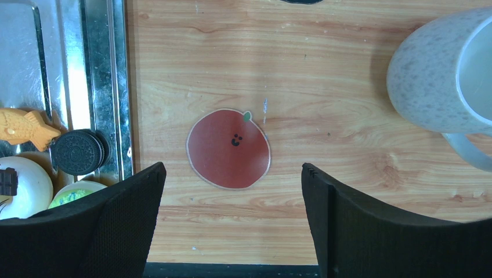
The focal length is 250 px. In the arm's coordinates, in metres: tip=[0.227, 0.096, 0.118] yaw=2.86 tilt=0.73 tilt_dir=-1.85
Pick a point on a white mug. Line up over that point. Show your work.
White mug: pixel (440, 70)
Where the gripper would land: (237, 142)
Error right in the picture ≈ 0.141 m
Error up in the picture ≈ 0.063 m
Picture right, in the arm's axes = (cos(yaw), sin(yaw)) = (cos(2.86), sin(2.86)) = (-0.961, 0.278)
Picture up, in the arm's axes = (-sin(yaw), cos(yaw)) = (-0.278, -0.961)
Move = error right × picture right + error up × picture up = 0.141 × (-0.961, 0.278) + 0.063 × (-0.278, -0.961) = (-0.153, -0.021) m
Target = tip + move = (0.227, 0.096) + (-0.153, -0.021) = (0.074, 0.075) m
Distance to move = √((-0.153)² + (-0.021)²) = 0.154 m
Lined up before moving (within 0.02 m)? 0.154 ≥ 0.02, so no
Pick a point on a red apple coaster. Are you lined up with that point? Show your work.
Red apple coaster: pixel (228, 147)
Where the gripper would land: (237, 142)
Error right in the picture ≈ -0.010 m
Error up in the picture ≈ -0.006 m
Picture right, in the arm's axes = (cos(yaw), sin(yaw)) = (cos(2.86), sin(2.86)) = (-0.961, 0.278)
Picture up, in the arm's axes = (-sin(yaw), cos(yaw)) = (-0.278, -0.961)
Move = error right × picture right + error up × picture up = -0.010 × (-0.961, 0.278) + (-0.006) × (-0.278, -0.961) = (0.011, 0.003) m
Target = tip + move = (0.227, 0.096) + (0.011, 0.003) = (0.238, 0.099) m
Distance to move = √(0.011² + 0.003²) = 0.011 m
Lined up (within 0.02 m)? 0.011 < 0.02, so yes
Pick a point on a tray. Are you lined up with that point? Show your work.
Tray: pixel (64, 39)
Where the gripper would land: (237, 142)
Error right in the picture ≈ -0.167 m
Error up in the picture ≈ 0.100 m
Picture right, in the arm's axes = (cos(yaw), sin(yaw)) = (cos(2.86), sin(2.86)) = (-0.961, 0.278)
Picture up, in the arm's axes = (-sin(yaw), cos(yaw)) = (-0.278, -0.961)
Move = error right × picture right + error up × picture up = -0.167 × (-0.961, 0.278) + 0.100 × (-0.278, -0.961) = (0.133, -0.143) m
Target = tip + move = (0.227, 0.096) + (0.133, -0.143) = (0.360, -0.047) m
Distance to move = √(0.133² + (-0.143)²) = 0.195 m
Lined up (within 0.02 m)? 0.195 ≥ 0.02, so no
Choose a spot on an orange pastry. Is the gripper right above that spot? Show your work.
Orange pastry: pixel (24, 127)
Where the gripper would land: (237, 142)
Error right in the picture ≈ -0.204 m
Error up in the picture ≈ 0.016 m
Picture right, in the arm's axes = (cos(yaw), sin(yaw)) = (cos(2.86), sin(2.86)) = (-0.961, 0.278)
Picture up, in the arm's axes = (-sin(yaw), cos(yaw)) = (-0.278, -0.961)
Move = error right × picture right + error up × picture up = -0.204 × (-0.961, 0.278) + 0.016 × (-0.278, -0.961) = (0.192, -0.072) m
Target = tip + move = (0.227, 0.096) + (0.192, -0.072) = (0.419, 0.024) m
Distance to move = √(0.192² + (-0.072)²) = 0.205 m
Lined up (within 0.02 m)? 0.205 ≥ 0.02, so no
